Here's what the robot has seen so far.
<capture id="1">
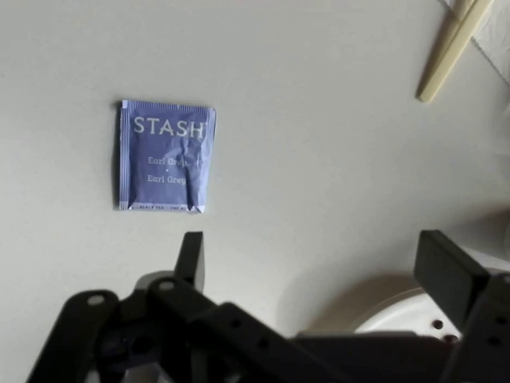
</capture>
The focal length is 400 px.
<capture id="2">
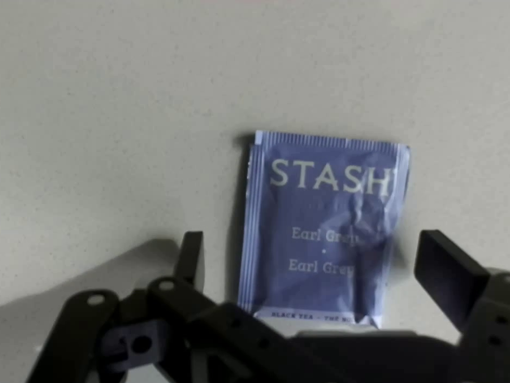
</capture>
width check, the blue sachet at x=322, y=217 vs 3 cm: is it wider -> yes
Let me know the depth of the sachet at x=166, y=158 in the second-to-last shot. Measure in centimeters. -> The range from the camera to the sachet at x=166, y=158 in the second-to-last shot is 28.1 cm.
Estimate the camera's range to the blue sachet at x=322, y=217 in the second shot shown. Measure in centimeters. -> The photo places the blue sachet at x=322, y=217 in the second shot shown at a depth of 16.1 cm.
